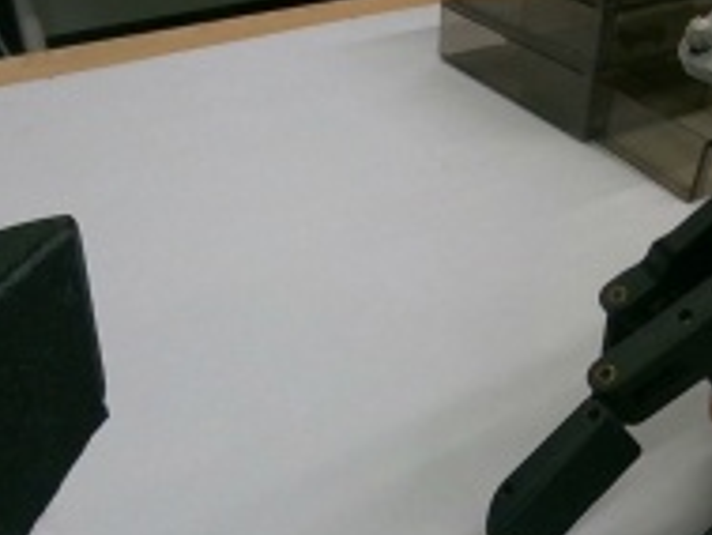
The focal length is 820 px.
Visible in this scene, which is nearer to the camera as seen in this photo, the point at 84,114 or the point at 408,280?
the point at 408,280

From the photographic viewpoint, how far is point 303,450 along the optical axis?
25.2cm

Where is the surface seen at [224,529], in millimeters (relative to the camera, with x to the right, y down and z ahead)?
(-36, 73, 230)

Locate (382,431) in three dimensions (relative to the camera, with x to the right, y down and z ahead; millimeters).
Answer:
(9, 52, 257)

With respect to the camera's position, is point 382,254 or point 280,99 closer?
point 382,254

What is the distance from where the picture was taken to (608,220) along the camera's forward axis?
355 millimetres

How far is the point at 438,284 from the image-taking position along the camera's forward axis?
32.0 cm

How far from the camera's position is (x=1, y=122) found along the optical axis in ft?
1.461

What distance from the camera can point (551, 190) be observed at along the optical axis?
37.9 cm

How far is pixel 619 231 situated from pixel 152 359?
7.88 inches

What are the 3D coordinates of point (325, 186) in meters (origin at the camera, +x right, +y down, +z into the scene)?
(-0.013, -0.038, 0.385)

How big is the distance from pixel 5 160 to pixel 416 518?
287 millimetres

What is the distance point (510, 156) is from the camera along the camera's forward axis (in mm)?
407

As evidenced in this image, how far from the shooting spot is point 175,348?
0.964 feet

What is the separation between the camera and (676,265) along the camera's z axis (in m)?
0.204

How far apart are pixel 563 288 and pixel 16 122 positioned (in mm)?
300

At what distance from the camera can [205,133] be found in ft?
1.419

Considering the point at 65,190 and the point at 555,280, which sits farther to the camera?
the point at 65,190

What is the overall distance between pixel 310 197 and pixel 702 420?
0.645ft

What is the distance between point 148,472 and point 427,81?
0.310 metres

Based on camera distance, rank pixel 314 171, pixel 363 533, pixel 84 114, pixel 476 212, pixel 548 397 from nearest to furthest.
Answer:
pixel 363 533
pixel 548 397
pixel 476 212
pixel 314 171
pixel 84 114

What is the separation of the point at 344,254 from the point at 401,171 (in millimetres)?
73

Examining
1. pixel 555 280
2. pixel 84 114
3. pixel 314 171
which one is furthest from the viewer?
pixel 84 114
